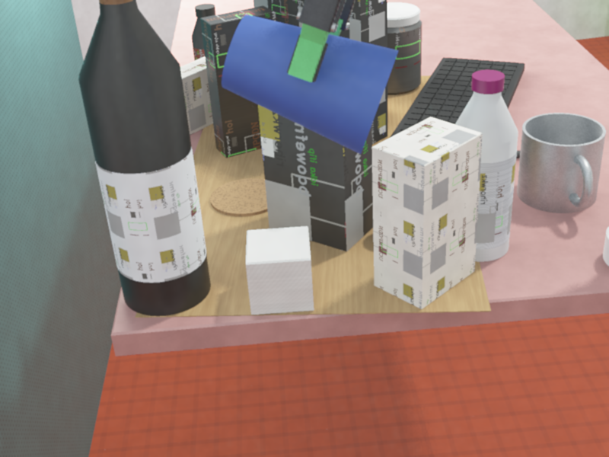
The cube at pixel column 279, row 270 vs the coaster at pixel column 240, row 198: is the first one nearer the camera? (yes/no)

yes

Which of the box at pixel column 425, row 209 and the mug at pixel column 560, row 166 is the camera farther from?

mug

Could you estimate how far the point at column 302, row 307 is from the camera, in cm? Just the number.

80

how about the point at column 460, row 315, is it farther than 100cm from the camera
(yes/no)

no

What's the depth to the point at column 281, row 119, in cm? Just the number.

85

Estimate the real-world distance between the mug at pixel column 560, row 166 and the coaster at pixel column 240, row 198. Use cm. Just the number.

37

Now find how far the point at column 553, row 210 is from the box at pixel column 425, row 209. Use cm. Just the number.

26

